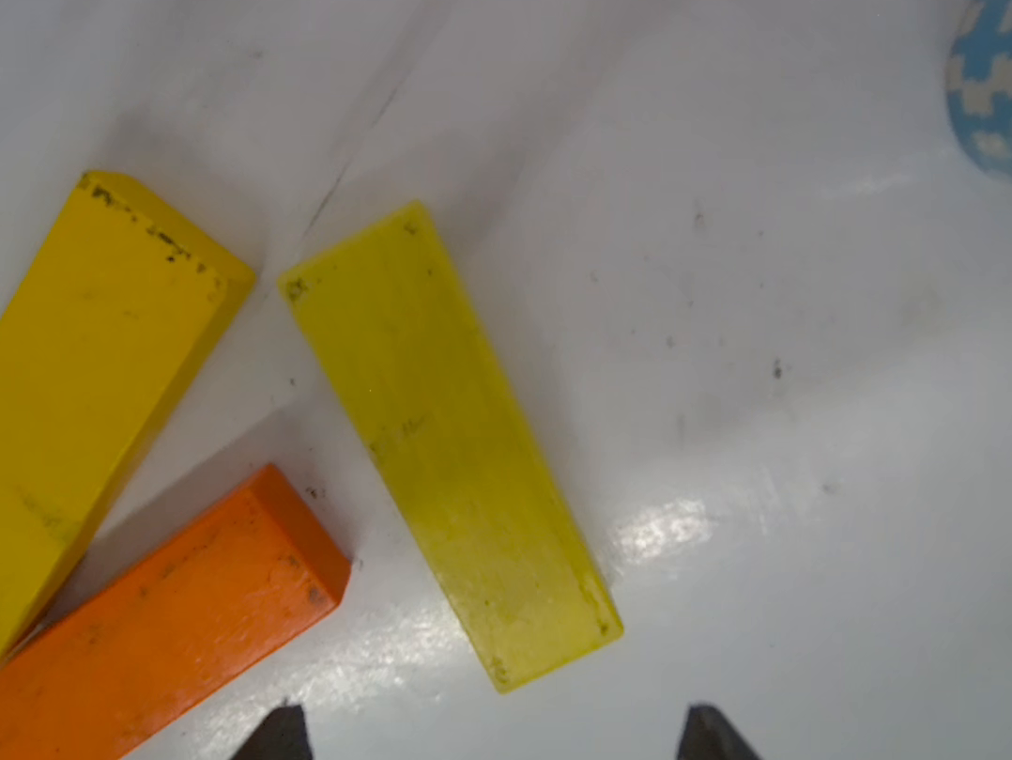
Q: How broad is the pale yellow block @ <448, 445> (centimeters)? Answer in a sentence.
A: A gripper closing on the pale yellow block @ <448, 445> needs an opening of about 2.8 cm.
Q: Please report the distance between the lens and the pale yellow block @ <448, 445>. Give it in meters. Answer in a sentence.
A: The pale yellow block @ <448, 445> has a depth from the camera of 0.114 m.
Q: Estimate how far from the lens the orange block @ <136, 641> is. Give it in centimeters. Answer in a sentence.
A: Along the camera's viewing axis, the orange block @ <136, 641> is 12.4 cm out.
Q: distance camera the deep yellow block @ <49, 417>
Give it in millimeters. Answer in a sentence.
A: The deep yellow block @ <49, 417> has a depth from the camera of 113 mm.
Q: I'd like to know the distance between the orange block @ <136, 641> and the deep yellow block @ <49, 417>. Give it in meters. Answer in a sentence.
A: As the crow flies, the orange block @ <136, 641> to the deep yellow block @ <49, 417> is 0.044 m.
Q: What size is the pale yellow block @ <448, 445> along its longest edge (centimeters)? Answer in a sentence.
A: The actual length of the pale yellow block @ <448, 445> is close to 8.5 cm.
